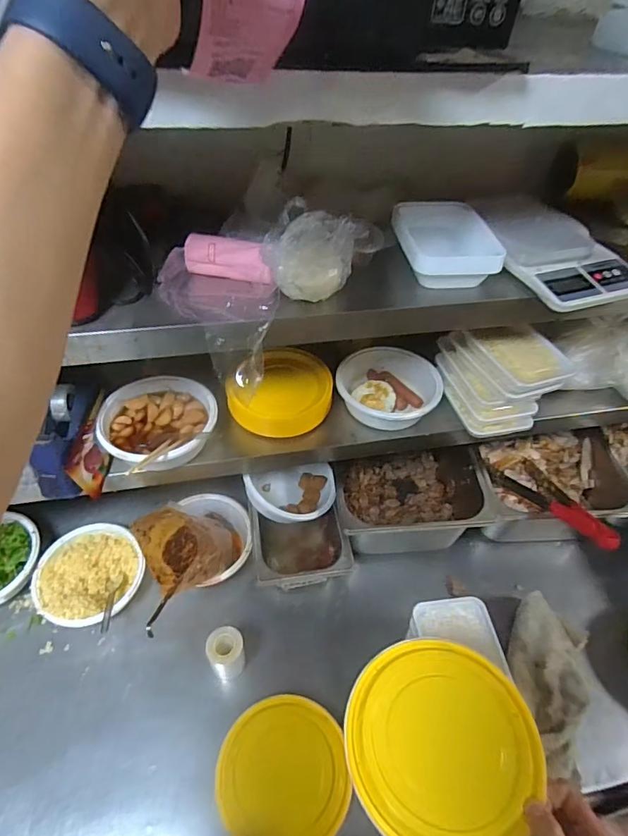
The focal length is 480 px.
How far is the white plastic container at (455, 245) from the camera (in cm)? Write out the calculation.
Endpoints: (399, 245), (502, 245)
Real size ≈ 14.0 cm
Size in the image = 502 - 399 = 103 px
Distance from the camera = focal length × real size / size in the image = 480 × 14.0 / 103 = 65.2 cm
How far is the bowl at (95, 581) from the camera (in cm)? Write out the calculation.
Endpoints: (32, 575), (144, 575)
Real size ≈ 18.7 cm
Size in the image = 144 - 32 = 112 px
Distance from the camera = focal length × real size / size in the image = 480 × 18.7 / 112 = 80.1 cm
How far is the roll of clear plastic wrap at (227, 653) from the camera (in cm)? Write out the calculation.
Endpoints: (224, 626), (224, 681)
Real size ≈ 8.5 cm
Size in the image = 681 - 626 = 55 px
Distance from the camera = focal length × real size / size in the image = 480 × 8.5 / 55 = 74.2 cm
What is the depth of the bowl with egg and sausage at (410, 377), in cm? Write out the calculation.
Endpoints: (336, 389), (443, 389)
Real size ≈ 18.2 cm
Size in the image = 443 - 336 = 107 px
Distance from the camera = focal length × real size / size in the image = 480 × 18.2 / 107 = 81.6 cm
